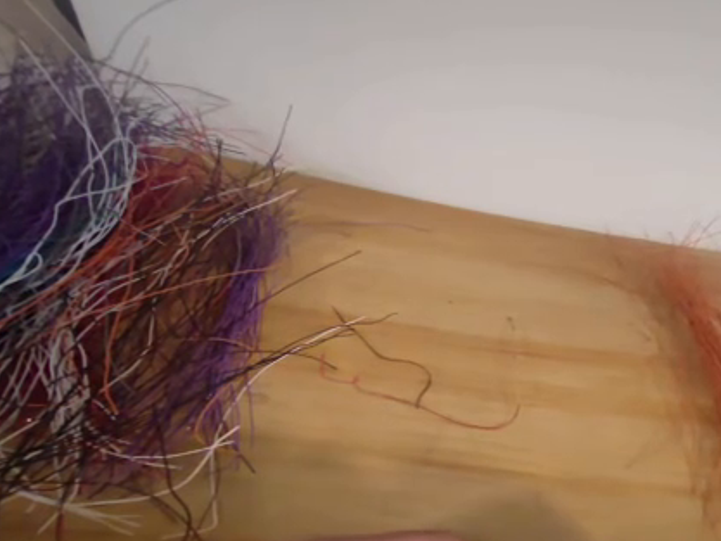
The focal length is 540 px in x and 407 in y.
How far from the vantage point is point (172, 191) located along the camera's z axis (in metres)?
0.357

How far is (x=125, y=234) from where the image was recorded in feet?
1.016

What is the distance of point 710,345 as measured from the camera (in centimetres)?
28.6

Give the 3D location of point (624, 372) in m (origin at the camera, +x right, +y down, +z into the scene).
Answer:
(0.152, 0.073, 0.286)

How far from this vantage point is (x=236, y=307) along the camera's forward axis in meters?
0.291

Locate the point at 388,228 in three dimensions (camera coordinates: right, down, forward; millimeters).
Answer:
(21, -37, 397)

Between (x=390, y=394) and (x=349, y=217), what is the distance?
18.5 cm

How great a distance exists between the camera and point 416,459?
227 mm

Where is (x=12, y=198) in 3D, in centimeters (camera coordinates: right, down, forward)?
(-15.7, -3.8, 31.4)

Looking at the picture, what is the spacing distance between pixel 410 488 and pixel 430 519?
0.020m

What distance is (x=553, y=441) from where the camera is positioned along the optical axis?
0.239 meters

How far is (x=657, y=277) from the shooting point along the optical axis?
0.373 metres

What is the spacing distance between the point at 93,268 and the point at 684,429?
311mm

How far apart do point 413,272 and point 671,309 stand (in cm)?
17.7

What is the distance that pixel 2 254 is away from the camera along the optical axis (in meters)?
0.267

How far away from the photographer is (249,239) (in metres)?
0.352
